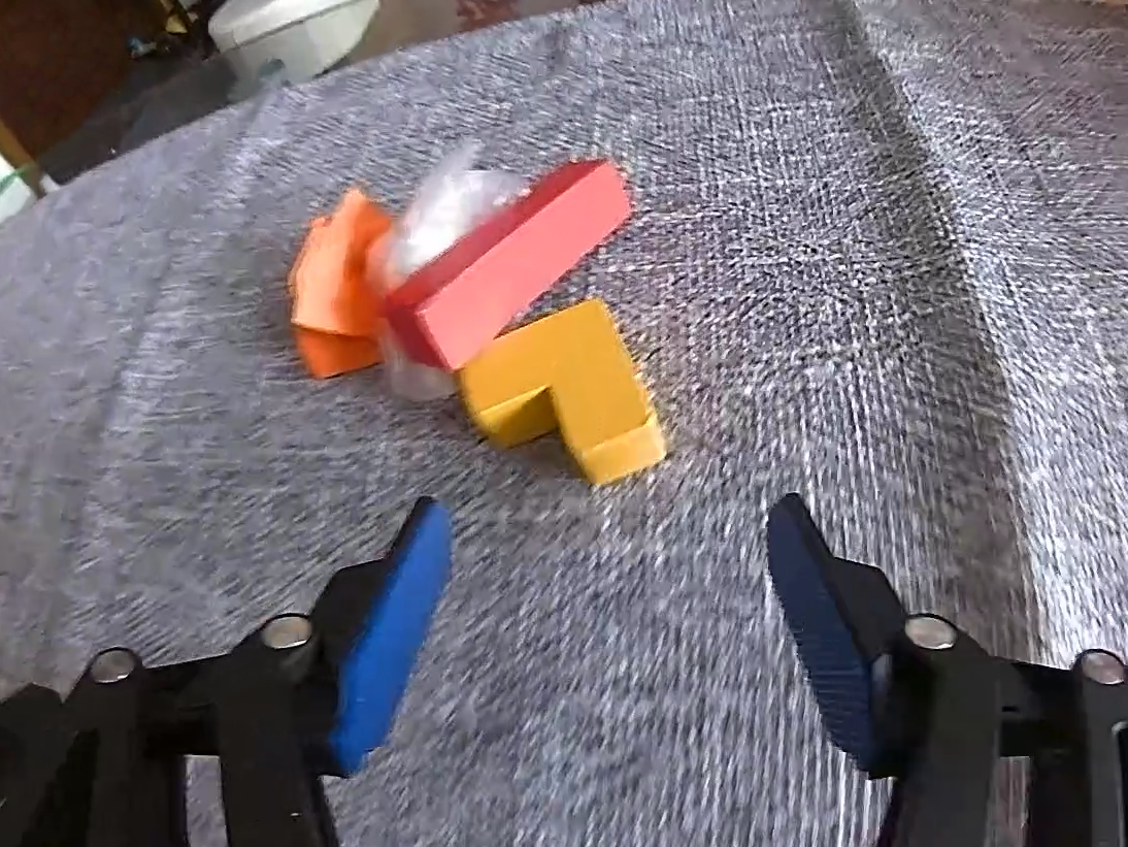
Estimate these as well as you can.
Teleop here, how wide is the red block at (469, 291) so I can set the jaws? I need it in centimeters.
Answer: around 2.5 cm
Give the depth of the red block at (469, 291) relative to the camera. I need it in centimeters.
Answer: around 15.2 cm
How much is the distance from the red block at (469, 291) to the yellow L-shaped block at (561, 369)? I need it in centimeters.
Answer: around 3.0 cm
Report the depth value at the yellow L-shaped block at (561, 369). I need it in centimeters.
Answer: around 15.1 cm
